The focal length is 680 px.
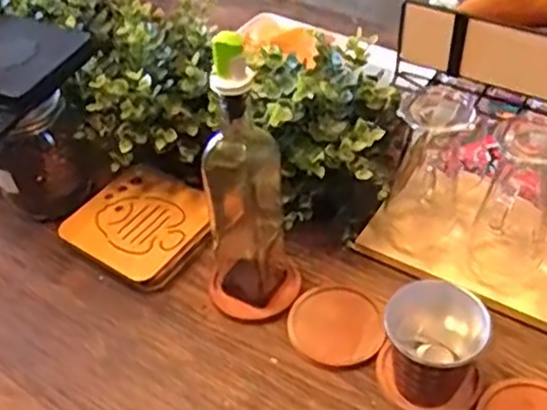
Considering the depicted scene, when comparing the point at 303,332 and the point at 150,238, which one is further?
the point at 150,238

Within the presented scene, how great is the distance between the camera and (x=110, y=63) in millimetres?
820

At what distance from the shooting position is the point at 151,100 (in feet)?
2.394

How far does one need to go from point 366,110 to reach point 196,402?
335 millimetres

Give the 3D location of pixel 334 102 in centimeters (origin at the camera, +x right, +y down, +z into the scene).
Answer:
(6.0, -10.2, 67.5)

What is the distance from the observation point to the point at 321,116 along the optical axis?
68.0 centimetres

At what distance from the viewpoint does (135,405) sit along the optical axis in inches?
25.45

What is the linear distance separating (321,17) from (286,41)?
10.51 inches

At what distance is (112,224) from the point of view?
2.576 feet

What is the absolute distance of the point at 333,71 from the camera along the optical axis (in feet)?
2.303

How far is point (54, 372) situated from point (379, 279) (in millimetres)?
350

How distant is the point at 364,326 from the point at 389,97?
0.770 feet

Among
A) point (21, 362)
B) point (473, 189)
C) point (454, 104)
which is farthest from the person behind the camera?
point (473, 189)

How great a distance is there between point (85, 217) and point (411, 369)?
1.391 ft

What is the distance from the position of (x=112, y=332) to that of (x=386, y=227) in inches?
12.82

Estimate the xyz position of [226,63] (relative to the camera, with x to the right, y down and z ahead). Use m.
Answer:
(-0.038, -0.113, 0.544)

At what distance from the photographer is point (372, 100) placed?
69.7 cm

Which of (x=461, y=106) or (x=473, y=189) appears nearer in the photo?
(x=461, y=106)

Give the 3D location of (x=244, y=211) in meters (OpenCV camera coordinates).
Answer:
(-0.030, 0.007, 0.714)

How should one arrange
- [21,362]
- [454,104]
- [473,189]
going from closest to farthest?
[454,104], [21,362], [473,189]

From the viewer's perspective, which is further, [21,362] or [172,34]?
[172,34]

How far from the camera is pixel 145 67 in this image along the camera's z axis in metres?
0.736

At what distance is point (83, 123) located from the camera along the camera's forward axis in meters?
0.821
